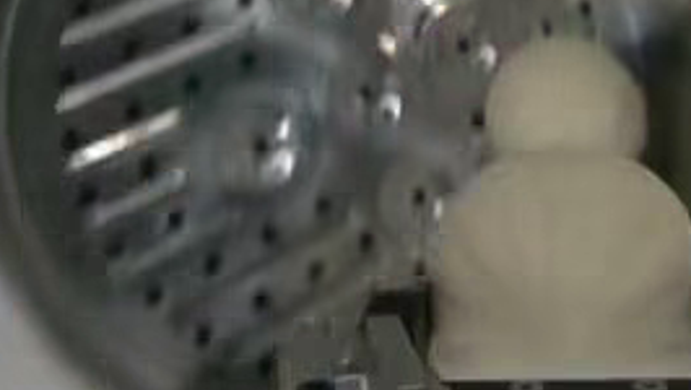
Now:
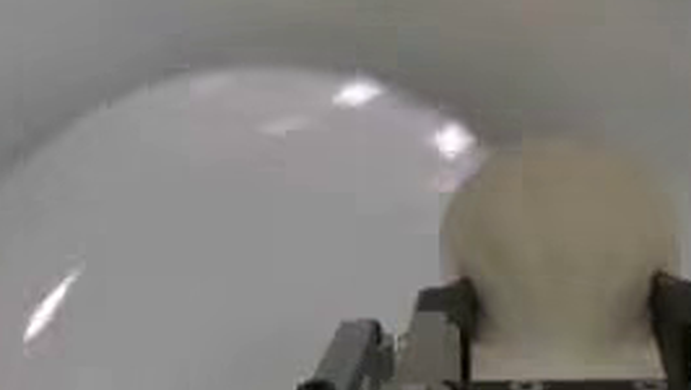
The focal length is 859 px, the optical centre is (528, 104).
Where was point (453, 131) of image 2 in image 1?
out of view
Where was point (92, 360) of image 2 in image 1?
out of view
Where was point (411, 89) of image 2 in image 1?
out of view
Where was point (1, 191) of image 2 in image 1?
out of view
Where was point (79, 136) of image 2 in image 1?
out of view
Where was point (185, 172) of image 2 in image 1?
out of view
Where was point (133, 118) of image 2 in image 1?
out of view
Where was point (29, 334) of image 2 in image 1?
out of view
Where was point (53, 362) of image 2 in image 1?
out of view
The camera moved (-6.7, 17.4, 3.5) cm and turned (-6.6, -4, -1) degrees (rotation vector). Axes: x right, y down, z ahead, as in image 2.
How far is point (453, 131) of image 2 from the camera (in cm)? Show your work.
Same point in image 1: out of view, so can't triangulate
Estimated depth ≈ 44.0 cm
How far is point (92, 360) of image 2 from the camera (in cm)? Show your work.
Same point in image 1: out of view, so can't triangulate
Estimated depth ≈ 40.0 cm
